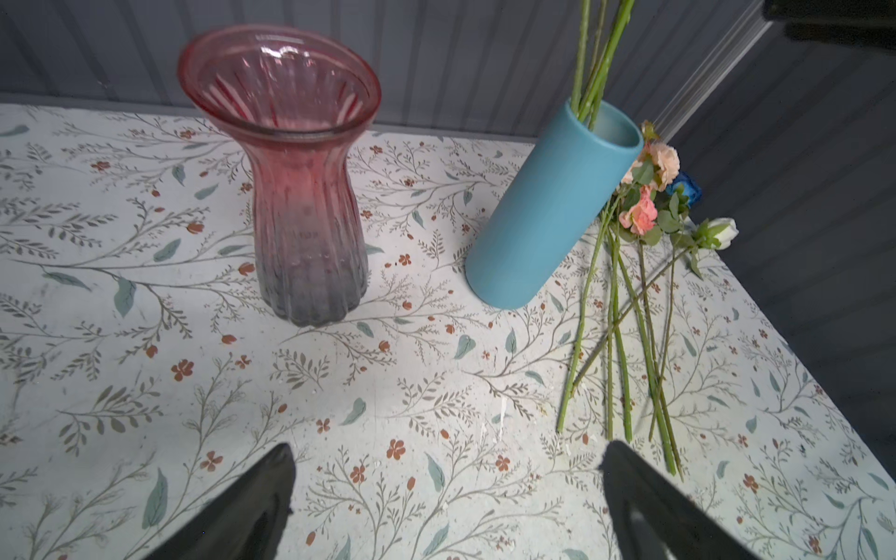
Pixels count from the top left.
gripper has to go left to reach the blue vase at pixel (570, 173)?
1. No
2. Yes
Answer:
1. No
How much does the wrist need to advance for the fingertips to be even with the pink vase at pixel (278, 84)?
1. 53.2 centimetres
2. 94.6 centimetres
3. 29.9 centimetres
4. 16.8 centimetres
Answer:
4. 16.8 centimetres
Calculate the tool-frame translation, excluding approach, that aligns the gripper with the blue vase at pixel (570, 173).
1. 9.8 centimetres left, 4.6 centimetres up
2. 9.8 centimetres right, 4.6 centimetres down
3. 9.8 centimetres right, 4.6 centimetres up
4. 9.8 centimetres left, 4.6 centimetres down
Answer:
3. 9.8 centimetres right, 4.6 centimetres up
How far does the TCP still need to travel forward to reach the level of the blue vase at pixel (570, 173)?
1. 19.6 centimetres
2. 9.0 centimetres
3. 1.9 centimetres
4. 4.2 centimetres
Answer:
1. 19.6 centimetres
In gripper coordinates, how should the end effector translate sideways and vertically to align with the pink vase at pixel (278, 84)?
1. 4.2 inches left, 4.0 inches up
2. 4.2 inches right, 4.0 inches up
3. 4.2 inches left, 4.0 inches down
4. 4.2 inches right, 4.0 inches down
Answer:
1. 4.2 inches left, 4.0 inches up
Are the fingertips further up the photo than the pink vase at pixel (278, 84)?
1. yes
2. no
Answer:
2. no
